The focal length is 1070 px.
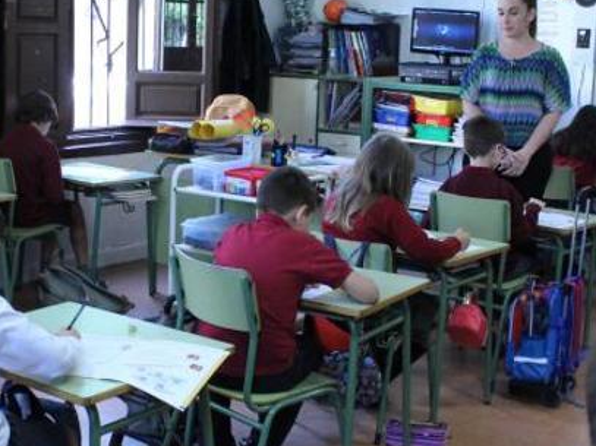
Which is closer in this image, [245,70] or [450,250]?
[450,250]

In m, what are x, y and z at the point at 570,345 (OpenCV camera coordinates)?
(1.10, 0.50, 4.49)

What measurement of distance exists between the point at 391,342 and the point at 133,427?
0.93 m

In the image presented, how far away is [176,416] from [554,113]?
99.6 inches

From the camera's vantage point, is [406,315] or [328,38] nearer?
[406,315]

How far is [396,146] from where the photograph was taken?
12.7 ft

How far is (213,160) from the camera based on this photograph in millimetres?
5505

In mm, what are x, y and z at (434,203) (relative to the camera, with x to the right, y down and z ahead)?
(576, -82, 4650)

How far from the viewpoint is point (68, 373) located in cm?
238

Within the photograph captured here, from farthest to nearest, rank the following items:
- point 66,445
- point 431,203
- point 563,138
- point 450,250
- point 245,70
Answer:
point 245,70, point 563,138, point 431,203, point 450,250, point 66,445

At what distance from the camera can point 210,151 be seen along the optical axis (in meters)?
5.83

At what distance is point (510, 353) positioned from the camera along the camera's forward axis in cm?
442

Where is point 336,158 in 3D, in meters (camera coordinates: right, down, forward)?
(0.21, -0.36, 6.05)

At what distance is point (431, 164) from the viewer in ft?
23.9

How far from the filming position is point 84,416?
3.81m

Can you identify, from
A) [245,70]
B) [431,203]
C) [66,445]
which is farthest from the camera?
[245,70]

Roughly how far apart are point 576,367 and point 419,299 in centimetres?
107

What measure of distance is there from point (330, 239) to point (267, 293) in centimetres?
78

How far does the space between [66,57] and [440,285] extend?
2.99 metres

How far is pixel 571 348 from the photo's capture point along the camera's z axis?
4.51 meters

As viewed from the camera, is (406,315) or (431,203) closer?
(406,315)

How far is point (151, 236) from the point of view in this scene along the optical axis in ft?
19.2

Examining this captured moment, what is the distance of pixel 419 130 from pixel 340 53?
837 millimetres
